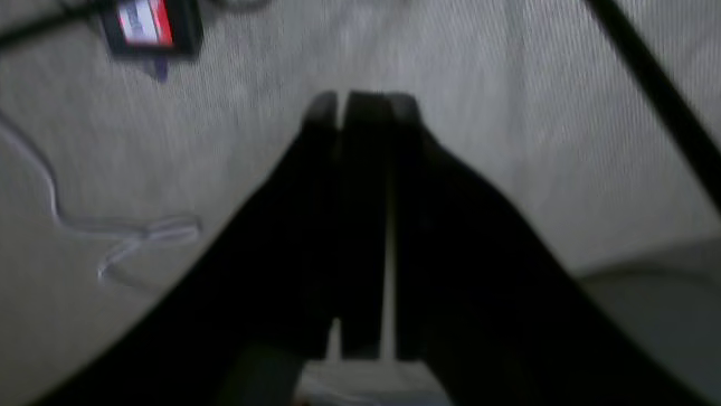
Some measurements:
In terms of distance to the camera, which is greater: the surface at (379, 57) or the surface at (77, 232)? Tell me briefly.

The surface at (77, 232) is farther.

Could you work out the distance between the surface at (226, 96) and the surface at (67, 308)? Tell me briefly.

Roughly 62.5 centimeters.

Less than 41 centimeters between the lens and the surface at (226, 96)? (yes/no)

no

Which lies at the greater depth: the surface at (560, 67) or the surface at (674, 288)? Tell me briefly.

The surface at (674, 288).

